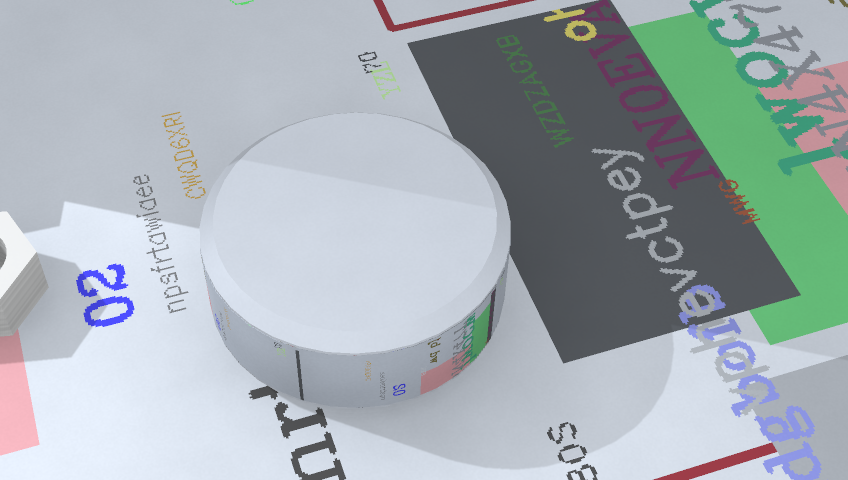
If I'm looking through this camera, how far away is point (424,390)? Round it. Write numbers in words.
=> thirty-six centimetres
Could you tell me how far apart the can @ (356,259) and point (788,87) really are? Round it. Write numbers in words.
=> eighteen centimetres
Between point (788,87) and point (754,410), what's closest to the camera?
=> point (754,410)
Check whether the distance from the camera to the can @ (356,259) exceeds 80 centimetres. (yes/no)
=> no
Which has the larger depth value, point (307,250) or point (286,90)?
=> point (286,90)
How much distance separates the camera from point (404,218)? Round it. Write numbers in words.
=> thirty-six centimetres
What distance is there between point (307,174) and point (754,410)? Round it. Write numbers in words.
=> fourteen centimetres
please estimate depth for point (307,174)
Round it. Write numbers in words.
=> thirty-seven centimetres
